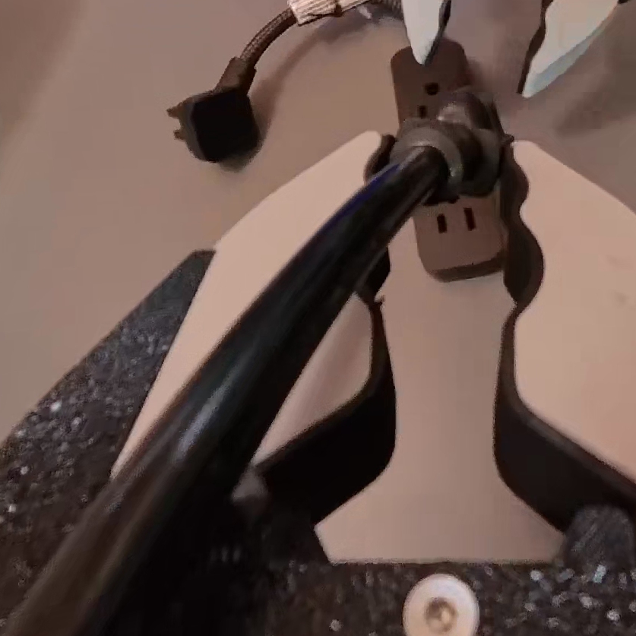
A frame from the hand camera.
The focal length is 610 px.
- distance camera to the point at (467, 429) (cm): 27.1
- the point at (271, 595) range from camera (cm): 5.8
- distance between the point at (408, 205) and the point at (456, 193) (cm): 2.2
- nearer to lens (the point at (22, 251) / the point at (408, 205)): point at (408, 205)
- depth at the point at (456, 193) (cm): 11.1
- distance from camera to the point at (330, 59) (cm): 32.4
